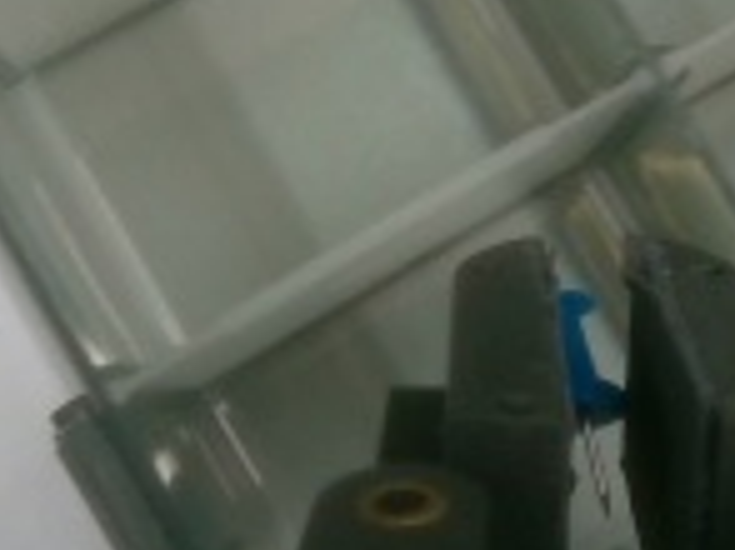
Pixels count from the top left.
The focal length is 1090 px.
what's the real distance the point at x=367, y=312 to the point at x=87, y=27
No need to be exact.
Estimated: 5 cm.
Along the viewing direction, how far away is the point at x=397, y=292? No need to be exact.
Looks like 15 cm.
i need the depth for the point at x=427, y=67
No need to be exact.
It's about 15 cm away.
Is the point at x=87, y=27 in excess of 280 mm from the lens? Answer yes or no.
No.
